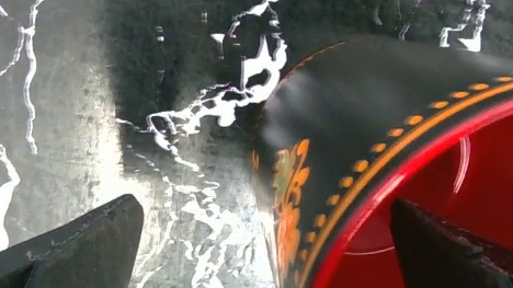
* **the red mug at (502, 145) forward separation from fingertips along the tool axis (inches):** 1.0
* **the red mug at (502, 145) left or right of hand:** right
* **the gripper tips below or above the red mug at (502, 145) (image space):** below
